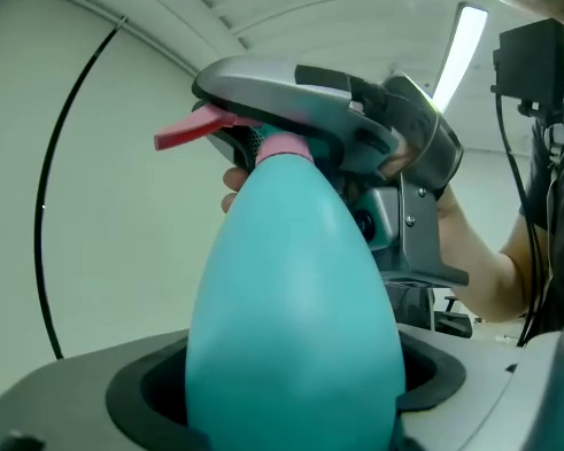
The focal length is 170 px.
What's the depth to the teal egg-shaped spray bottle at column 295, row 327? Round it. 6 cm
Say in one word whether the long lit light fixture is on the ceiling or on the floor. Ceiling
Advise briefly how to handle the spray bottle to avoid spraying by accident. Avoid squeezing the trigger.
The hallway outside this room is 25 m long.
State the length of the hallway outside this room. 25 m
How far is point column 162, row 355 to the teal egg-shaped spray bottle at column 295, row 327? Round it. 6 cm
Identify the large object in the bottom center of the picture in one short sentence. It is a teal spray bottle.
